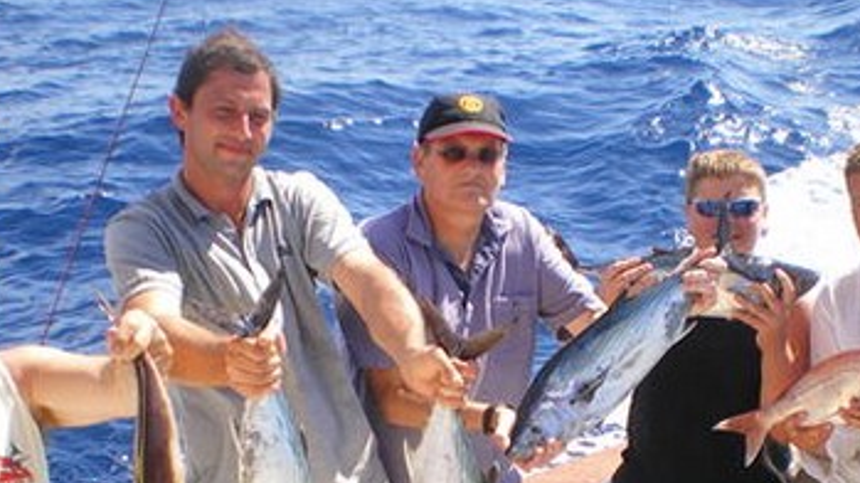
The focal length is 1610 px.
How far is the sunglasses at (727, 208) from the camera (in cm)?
309.9
